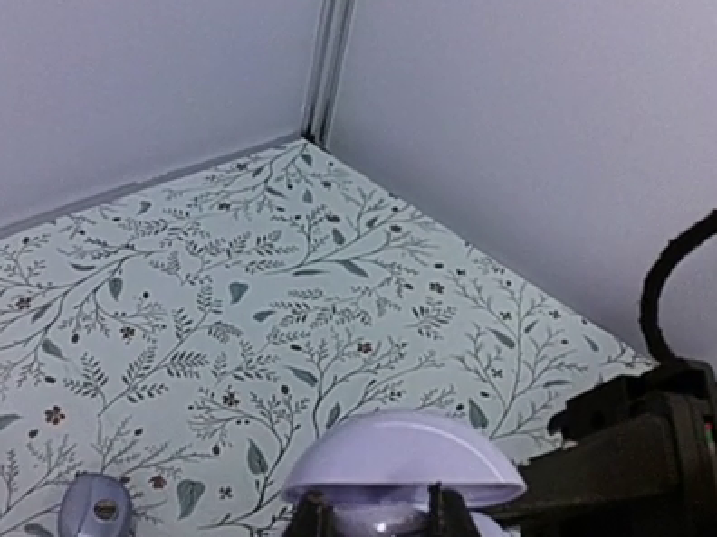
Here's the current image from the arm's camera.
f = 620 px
Question: Please report the distance between the lens and pixel column 632, row 82.
Answer: 58.4 cm

Question: Guess how far pixel column 614, row 389 is from the lens.
Answer: 17.4 cm

Question: How far is it from pixel column 172, row 38 over to pixel column 614, row 389?
Answer: 61.3 cm

Question: Say the depth of pixel column 314, row 525.
Answer: 8.4 cm

Question: what depth is pixel column 172, row 38 at
Answer: 63.3 cm

Question: Tell me the distance from the camera to pixel column 134, row 373.
Answer: 48.5 cm

Question: Which of pixel column 623, row 127 and pixel column 554, row 241 is at the greater distance from the camera?
Answer: pixel column 554, row 241

